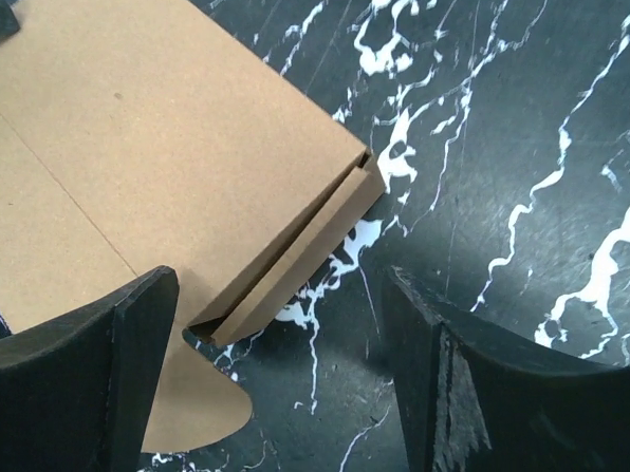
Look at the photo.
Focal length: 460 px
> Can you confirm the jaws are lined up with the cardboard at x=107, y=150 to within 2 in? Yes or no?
No
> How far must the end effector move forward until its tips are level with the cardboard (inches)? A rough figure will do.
Around 2 in
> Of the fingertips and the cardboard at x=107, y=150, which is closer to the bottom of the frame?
The fingertips
